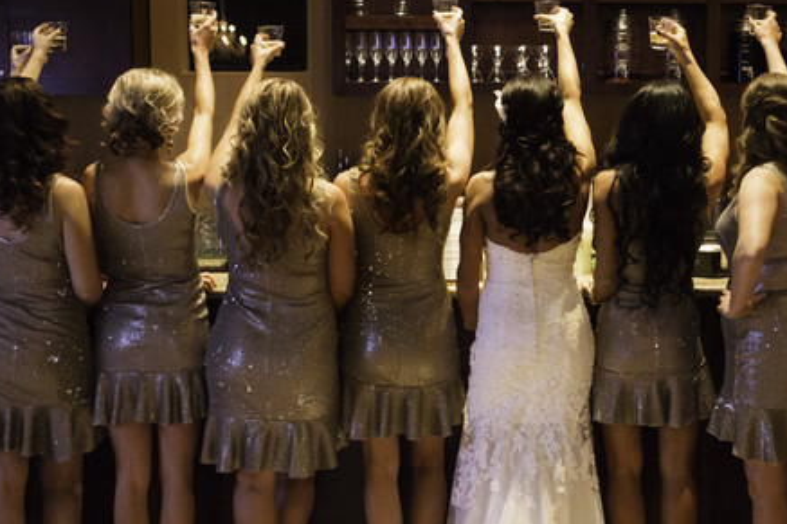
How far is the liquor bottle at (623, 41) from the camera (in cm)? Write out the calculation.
Edge pixels: (622, 9), (620, 82)
Real size ≈ 29.8 cm
Size in pixels = √((622 - 620)² + (82 - 9)²) = 73 px
Focal length ≈ 1260 px
Distance = focal length · real size / size in pixels = 1260 · 29.8 / 73 = 514.4 cm
